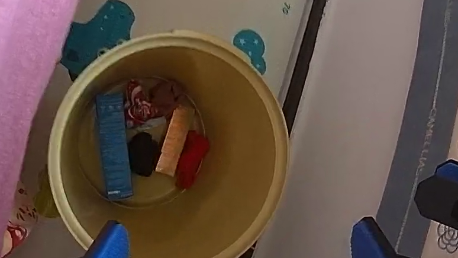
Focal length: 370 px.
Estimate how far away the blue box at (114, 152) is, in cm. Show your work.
Real size ≈ 17.4 cm
Endpoints: (108, 94), (119, 199)
Apparent size = √((119 - 108)² + (199 - 94)²) = 106 px
Distance from the camera = focal length · real size / apparent size = 370 · 17.4 / 106 = 60.7 cm
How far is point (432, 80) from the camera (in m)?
0.403
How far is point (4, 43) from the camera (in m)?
0.193
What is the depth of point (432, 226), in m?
0.350
